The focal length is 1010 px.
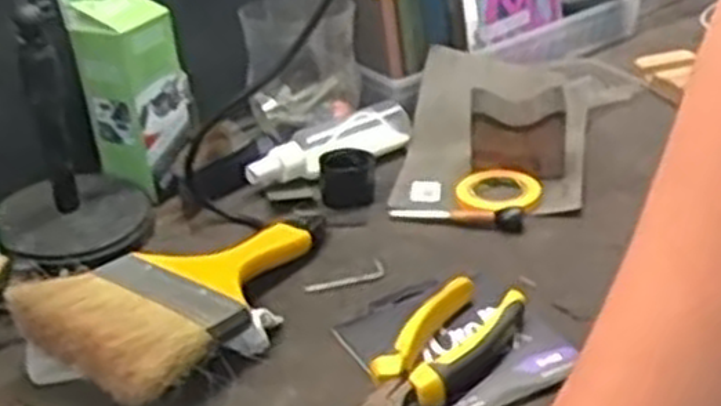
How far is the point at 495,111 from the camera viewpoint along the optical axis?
76.2 centimetres

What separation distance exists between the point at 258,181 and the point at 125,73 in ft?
0.41

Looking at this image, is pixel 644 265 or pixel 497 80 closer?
pixel 644 265

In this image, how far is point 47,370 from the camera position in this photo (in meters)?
0.57

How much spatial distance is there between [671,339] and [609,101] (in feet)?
2.01

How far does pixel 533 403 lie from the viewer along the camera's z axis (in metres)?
0.54

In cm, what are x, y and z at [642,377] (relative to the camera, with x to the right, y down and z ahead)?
(8.2, 5.1, 29.1)

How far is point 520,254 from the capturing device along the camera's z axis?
0.67 metres

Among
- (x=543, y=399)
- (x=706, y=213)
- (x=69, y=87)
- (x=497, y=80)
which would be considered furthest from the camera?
(x=497, y=80)

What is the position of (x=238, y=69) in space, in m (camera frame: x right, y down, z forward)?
(-0.109, -0.119, 0.913)

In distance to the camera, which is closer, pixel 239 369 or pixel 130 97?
pixel 239 369

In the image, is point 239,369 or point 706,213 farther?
point 239,369

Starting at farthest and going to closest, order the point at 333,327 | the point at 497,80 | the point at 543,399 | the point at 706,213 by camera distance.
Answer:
1. the point at 497,80
2. the point at 333,327
3. the point at 543,399
4. the point at 706,213

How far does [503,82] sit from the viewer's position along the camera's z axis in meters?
0.85

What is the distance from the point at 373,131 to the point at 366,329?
251mm

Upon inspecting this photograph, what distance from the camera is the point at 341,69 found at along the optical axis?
2.709 feet

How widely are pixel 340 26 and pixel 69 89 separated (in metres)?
0.22

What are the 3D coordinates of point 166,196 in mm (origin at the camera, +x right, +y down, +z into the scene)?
(-146, -4, 766)

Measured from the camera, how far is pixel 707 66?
1.068 ft

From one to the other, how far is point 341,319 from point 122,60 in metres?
0.25

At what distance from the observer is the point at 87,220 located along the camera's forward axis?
0.71 m

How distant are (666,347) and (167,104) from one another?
52.7cm

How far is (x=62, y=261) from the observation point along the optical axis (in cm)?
68.1
